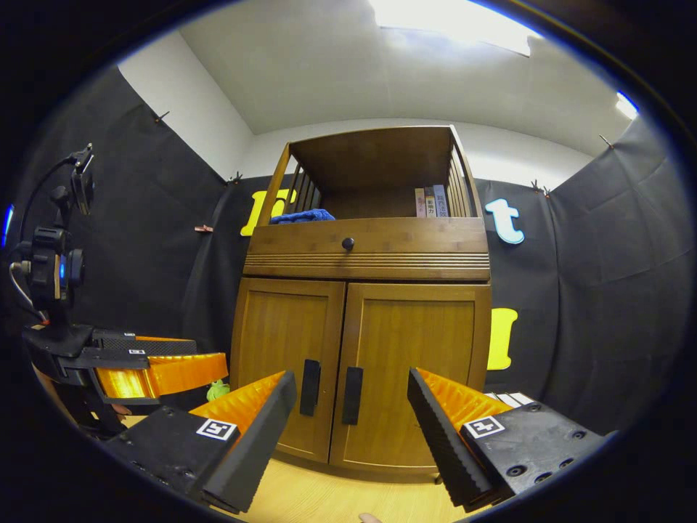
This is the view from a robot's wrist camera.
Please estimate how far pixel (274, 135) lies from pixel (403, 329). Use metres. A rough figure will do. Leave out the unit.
2.60
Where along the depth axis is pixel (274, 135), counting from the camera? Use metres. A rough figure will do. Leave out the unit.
2.13
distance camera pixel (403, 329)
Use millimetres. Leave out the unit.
407
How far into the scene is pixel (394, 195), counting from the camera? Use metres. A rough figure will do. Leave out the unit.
0.97
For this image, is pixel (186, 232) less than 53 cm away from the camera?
Nope
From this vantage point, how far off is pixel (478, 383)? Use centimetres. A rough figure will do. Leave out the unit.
32
